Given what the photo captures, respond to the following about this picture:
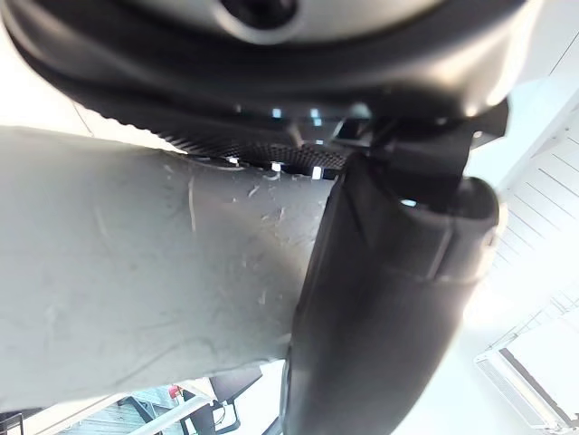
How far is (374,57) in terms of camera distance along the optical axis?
4.4cm

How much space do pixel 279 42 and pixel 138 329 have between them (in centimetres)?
6.9

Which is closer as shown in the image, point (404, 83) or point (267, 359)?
point (404, 83)

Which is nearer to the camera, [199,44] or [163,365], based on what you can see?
[199,44]

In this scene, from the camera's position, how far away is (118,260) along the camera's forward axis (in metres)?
0.067

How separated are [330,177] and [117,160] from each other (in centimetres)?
6.2

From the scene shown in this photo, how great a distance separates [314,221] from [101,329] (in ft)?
0.205

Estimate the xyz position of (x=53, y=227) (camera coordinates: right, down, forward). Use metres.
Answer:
(-0.056, 0.000, 0.062)

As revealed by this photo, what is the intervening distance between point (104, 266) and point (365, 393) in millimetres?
68

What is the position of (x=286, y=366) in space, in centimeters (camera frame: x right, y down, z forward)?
(-0.5, 3.9, 7.8)

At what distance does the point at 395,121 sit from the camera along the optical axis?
5.4cm

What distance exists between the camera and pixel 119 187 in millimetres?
69

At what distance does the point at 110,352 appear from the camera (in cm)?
6.4

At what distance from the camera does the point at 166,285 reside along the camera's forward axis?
7.0 cm

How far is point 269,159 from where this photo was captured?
0.081 m

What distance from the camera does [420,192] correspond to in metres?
0.054

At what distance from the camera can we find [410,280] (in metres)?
0.055

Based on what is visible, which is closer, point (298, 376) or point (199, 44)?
point (199, 44)

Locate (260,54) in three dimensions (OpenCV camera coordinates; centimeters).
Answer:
(-0.7, -2.9, 4.7)

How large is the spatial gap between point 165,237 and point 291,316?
0.139 feet

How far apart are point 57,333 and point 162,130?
0.050 metres
